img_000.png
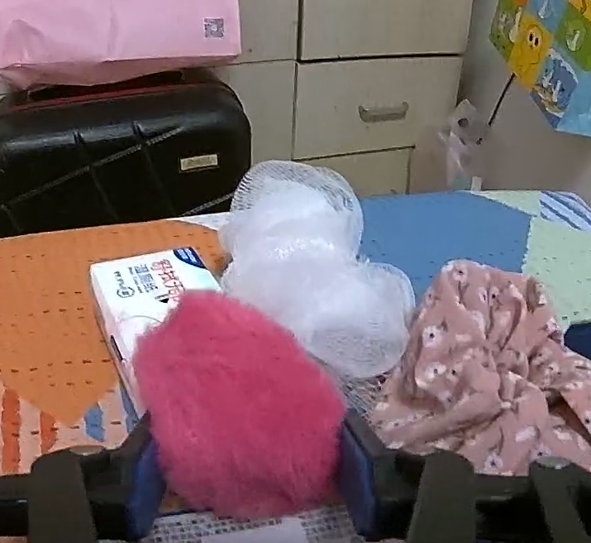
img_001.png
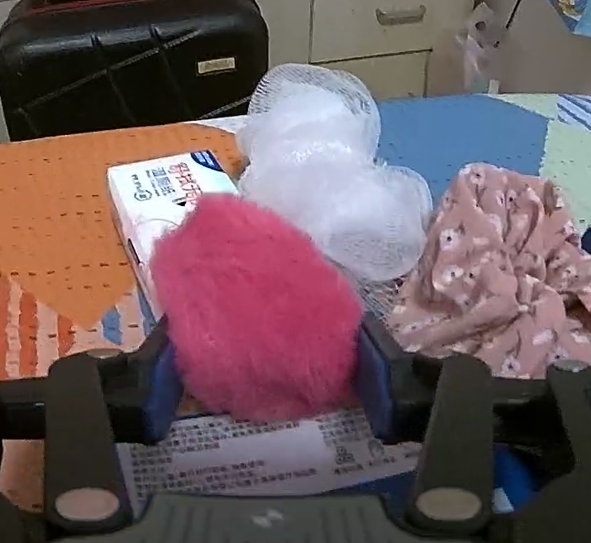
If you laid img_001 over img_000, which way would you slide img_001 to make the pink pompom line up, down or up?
Down.
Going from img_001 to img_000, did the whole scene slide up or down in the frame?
Down.
